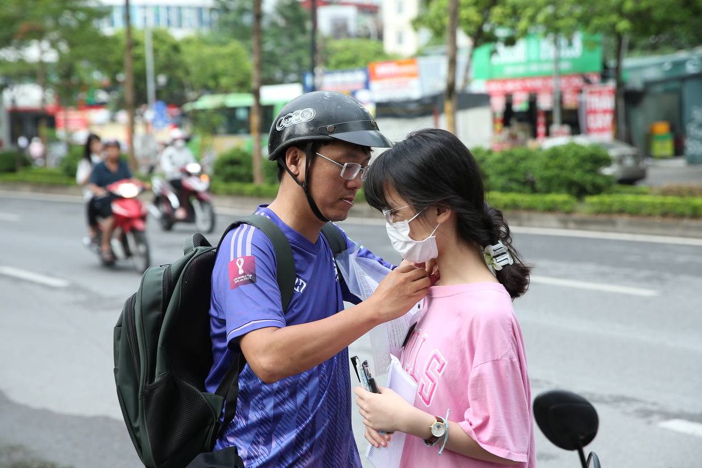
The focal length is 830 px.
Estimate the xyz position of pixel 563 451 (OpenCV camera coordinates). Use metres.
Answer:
(1.10, 1.13, 4.29)

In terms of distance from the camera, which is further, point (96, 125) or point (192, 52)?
point (96, 125)

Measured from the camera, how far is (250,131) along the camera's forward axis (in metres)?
37.4

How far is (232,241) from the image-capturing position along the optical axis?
1.88 meters

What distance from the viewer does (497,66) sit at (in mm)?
31184

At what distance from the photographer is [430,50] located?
44.0 m

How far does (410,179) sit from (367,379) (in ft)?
1.49

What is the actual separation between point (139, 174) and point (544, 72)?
14.6 metres

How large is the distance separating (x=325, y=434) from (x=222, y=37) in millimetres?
54289

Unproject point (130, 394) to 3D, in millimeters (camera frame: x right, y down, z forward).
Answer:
(-522, 379, 1962)

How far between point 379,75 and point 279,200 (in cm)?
2872

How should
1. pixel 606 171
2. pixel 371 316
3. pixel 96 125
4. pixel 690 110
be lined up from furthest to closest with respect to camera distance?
pixel 96 125 → pixel 690 110 → pixel 606 171 → pixel 371 316

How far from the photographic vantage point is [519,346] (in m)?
1.75

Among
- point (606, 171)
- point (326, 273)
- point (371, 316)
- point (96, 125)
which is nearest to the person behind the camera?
point (371, 316)

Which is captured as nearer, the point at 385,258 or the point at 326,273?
the point at 326,273

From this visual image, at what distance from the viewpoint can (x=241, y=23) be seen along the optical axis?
55.6 m

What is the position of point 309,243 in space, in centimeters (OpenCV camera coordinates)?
(-10, 2, 203)

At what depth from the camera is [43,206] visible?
65.6 ft

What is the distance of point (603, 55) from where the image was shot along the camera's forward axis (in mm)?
37862

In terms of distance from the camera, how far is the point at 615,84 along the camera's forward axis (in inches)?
1101

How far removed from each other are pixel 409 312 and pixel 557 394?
0.44 m

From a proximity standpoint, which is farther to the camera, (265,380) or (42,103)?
(42,103)

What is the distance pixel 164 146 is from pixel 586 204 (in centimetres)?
838
